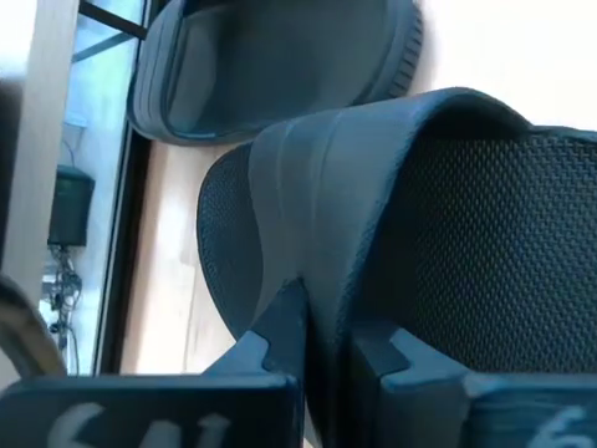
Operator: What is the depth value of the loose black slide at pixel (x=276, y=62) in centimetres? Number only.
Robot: 22.8
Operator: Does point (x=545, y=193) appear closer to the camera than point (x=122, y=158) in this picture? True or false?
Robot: True.
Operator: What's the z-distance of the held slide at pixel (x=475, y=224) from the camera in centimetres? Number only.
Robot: 12.3
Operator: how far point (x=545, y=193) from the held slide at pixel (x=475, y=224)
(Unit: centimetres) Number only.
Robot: 2.0
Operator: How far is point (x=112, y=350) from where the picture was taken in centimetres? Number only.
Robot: 36.8
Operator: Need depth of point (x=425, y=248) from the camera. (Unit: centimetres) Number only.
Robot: 12.8
